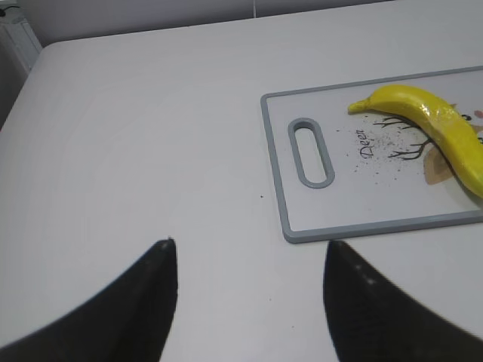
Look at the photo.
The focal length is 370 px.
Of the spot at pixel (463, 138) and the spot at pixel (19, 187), the spot at pixel (463, 138) is higher.
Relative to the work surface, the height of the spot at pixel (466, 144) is three centimetres.
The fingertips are twenty-two centimetres off the work surface.
